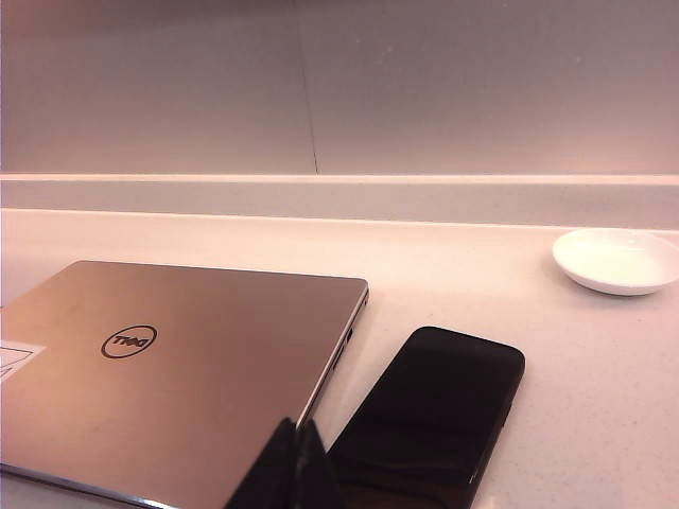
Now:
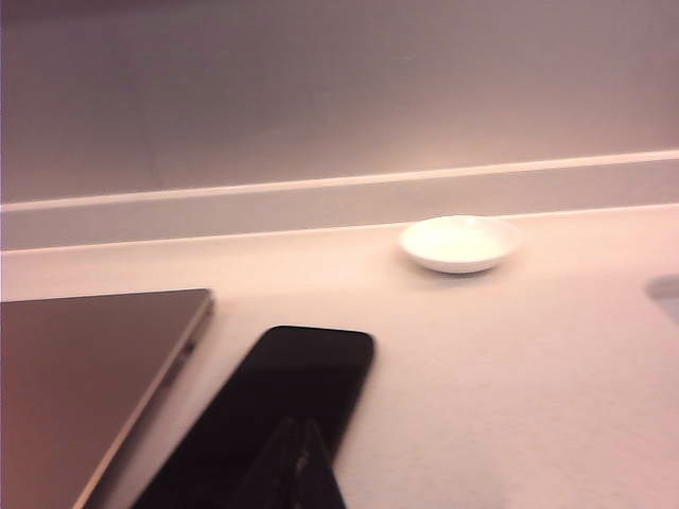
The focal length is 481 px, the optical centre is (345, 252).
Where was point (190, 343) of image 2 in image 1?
[350, 330]
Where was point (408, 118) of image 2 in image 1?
[575, 121]
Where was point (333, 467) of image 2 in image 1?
[483, 473]
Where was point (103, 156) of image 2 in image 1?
[273, 139]
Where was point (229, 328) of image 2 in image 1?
[381, 318]
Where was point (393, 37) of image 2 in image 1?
[571, 38]
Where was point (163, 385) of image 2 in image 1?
[332, 367]
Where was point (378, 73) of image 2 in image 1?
[548, 74]
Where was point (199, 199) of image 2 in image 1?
[353, 186]
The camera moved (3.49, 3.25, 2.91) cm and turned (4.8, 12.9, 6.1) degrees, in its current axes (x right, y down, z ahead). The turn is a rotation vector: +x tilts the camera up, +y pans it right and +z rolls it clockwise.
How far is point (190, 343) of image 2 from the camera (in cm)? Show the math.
Match in image 1: (350, 330)
Lens distortion: small
Without the rotation = (350, 330) rotated by (-4.8, -12.9, -6.1) degrees = (250, 379)
Parallax in x = 250 - 190 = 60 px
Pixels from centre = 250 - 345 = -95 px
Depth = (focal length * move right - pixels from centre * move ahead) / parallax = (481 * 3.49 - (-95) * 2.91) / 60 = (1678.69 - (-276.45)) / 60 = 1955.14 / 60 = 32.6 cm
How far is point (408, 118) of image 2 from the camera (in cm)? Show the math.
Match in image 1: (575, 121)
Lens distortion: small
Without the rotation = (575, 121) rotated by (-4.8, -12.9, -6.1) degrees = (439, 155)
Parallax in y = 155 - 118 = 37 px
Pixels from centre = 155 - 252 = -97 px
Depth = (focal length * move down - pixels from centre * move ahead) / parallax = (481 * 3.25 - (-97) * 2.91) / 37 = (1563.25 - (-282.27)) / 37 = 1845.52 / 37 = 49.9 cm
